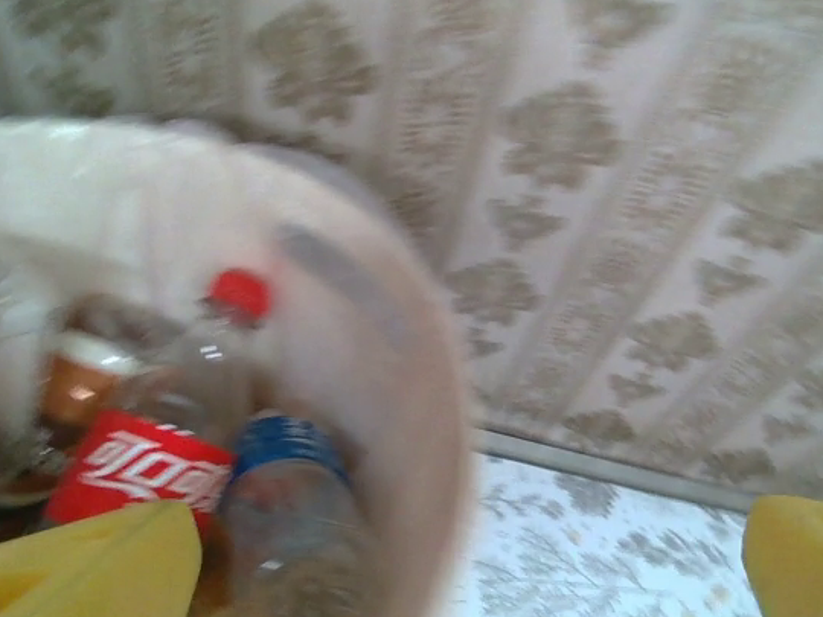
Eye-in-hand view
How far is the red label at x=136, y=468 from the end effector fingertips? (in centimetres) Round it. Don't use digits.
Twenty centimetres
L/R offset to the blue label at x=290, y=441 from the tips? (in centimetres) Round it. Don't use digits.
Nine centimetres left
